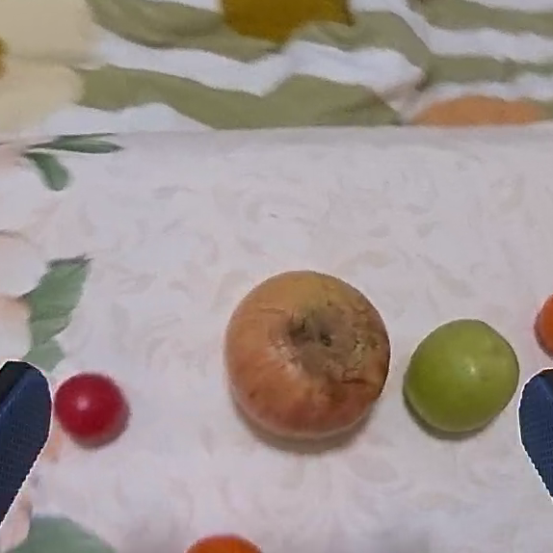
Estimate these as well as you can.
how wide the large blemished apple at 306,355 is (mm)? Answer in JSON.
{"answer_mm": 69}
Need depth of the large blemished apple at 306,355 from the camera. (Unit: mm) Answer in JSON.
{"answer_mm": 226}
Tell me the distance from the viewpoint to the green apple at 461,375. (Unit: mm) Answer in JSON.
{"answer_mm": 247}
